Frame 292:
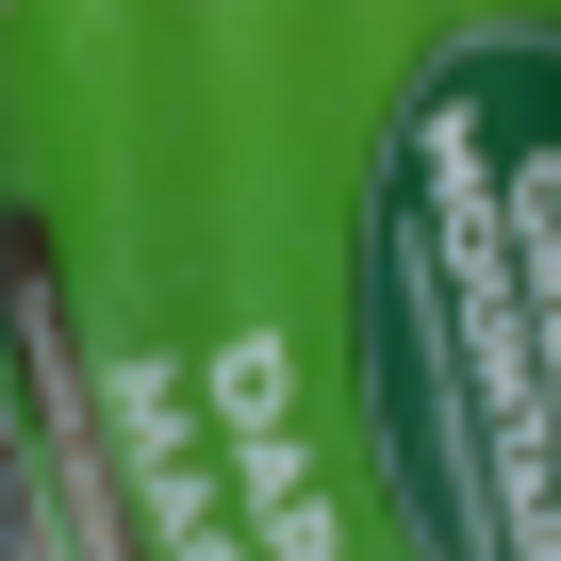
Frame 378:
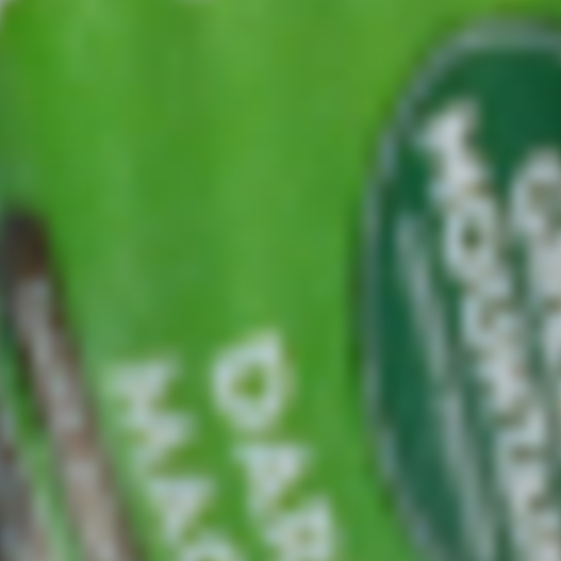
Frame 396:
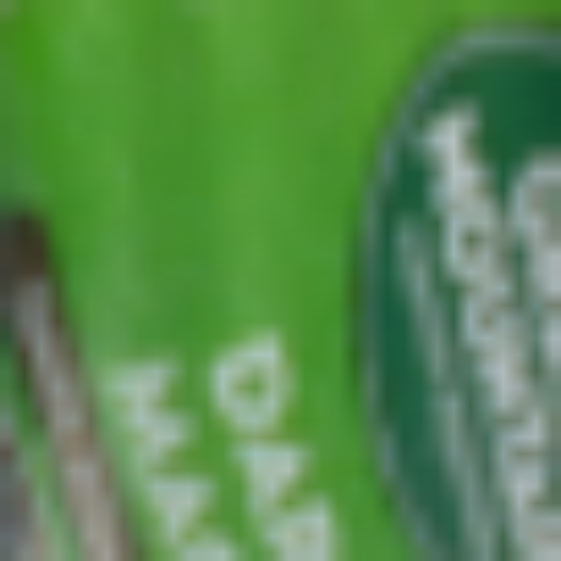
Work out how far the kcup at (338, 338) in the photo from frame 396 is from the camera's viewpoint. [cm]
Approximately 10.7 centimetres.
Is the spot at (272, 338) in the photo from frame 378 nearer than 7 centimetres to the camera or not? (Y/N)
N.
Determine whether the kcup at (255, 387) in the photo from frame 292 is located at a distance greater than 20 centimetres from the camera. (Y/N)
N.
